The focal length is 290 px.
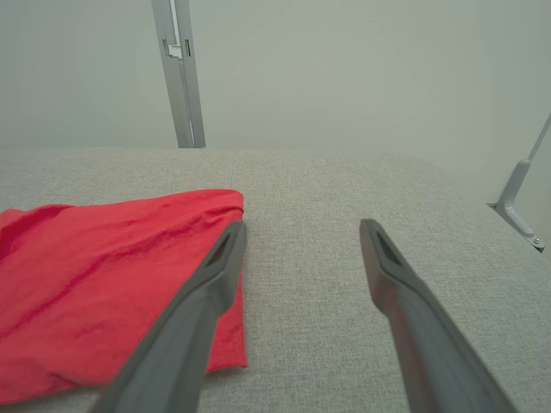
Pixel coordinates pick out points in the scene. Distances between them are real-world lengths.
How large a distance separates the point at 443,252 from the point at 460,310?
0.069 metres

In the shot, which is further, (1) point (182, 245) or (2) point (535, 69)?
(2) point (535, 69)

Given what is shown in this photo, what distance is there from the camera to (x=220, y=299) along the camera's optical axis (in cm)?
8.3

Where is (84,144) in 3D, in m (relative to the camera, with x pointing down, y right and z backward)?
(-0.167, -0.510, -0.782)

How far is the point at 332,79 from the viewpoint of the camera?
2.270 feet

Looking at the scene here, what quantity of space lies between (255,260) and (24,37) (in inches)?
31.48

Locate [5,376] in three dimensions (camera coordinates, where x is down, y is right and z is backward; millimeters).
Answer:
(93, -147, -155)

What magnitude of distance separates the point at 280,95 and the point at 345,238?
0.540 meters

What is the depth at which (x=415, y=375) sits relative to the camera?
2.42 inches

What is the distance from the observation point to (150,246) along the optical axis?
0.224 meters

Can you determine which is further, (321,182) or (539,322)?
(321,182)

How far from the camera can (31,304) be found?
0.621 ft

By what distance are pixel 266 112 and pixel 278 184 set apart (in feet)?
1.435

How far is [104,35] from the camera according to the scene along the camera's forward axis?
64.1 centimetres

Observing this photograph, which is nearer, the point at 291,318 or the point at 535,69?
the point at 291,318

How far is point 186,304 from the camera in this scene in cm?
7.3

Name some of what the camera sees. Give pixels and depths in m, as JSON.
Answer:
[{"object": "folded garment", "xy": [67, 287], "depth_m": 0.198}]

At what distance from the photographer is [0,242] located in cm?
22.1
